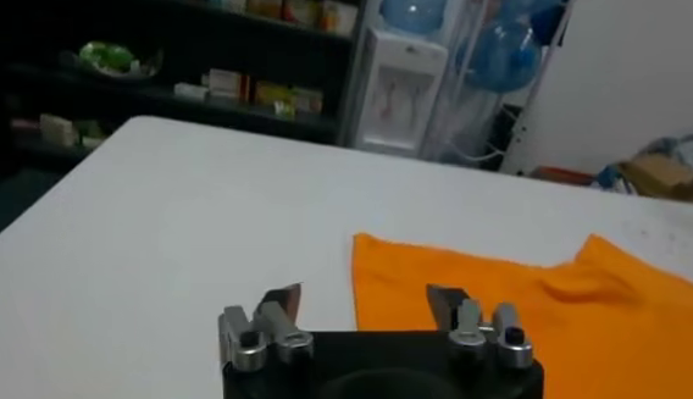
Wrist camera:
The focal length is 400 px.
> Say the depth of the surface at <162, 67>. In m, please.
1.8 meters
> Find the depth of the surface at <619, 148>. In m, please.
2.3 meters
> Measure the straight-line distance from the surface at <162, 67> to the surface at <398, 284>. In m, please.
1.8 meters
> Tell me the distance from the camera to the surface at <678, 342>. In m, please.
0.4 meters
> Find which of the surface at <398, 284> and the surface at <506, 171> lies farther from the camera.
The surface at <506, 171>
> how far apart the surface at <553, 156> and the surface at <506, 171>
In m, please.
0.3 meters
> camera to the surface at <574, 154> distance pls
In m, please.
2.3 meters
